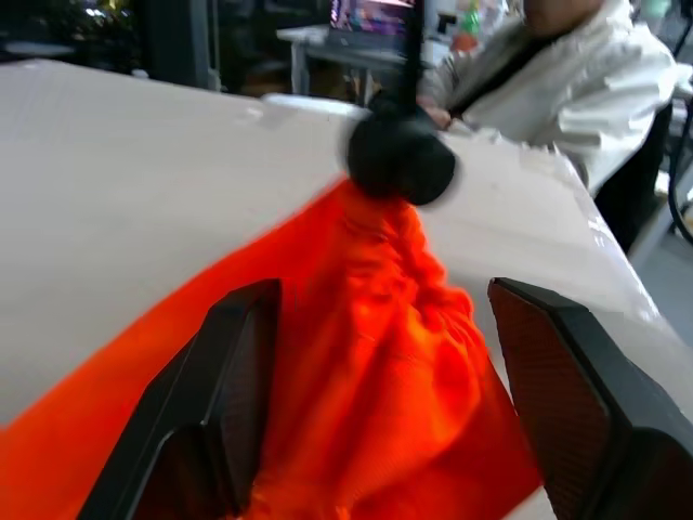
Tell me if point (x=577, y=28) is beyond 2 metres from the camera. Answer in JSON.
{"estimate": false}
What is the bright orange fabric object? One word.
Pouch
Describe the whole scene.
Two dark gripper fingers reach over a bright orange cloth pouch, gathered at its top by a black cord stopper, on a pale tabletop. Behind it, a person in a light jacket sits at the far side of the table. Further back is another table with a lit screen on it.
How far does point (x=449, y=480) sit from point (x=572, y=95) (metres)? Answer in JSON.
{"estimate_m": 0.919}
dist the black stopper seen at (x=399, y=156) to point (x=341, y=323) (metres)? Answer in JSON.
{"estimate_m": 0.036}
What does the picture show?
A bright orange fabric drawstring pouch with a black cord stopper lies on a pale surface between two black gripper fingers.
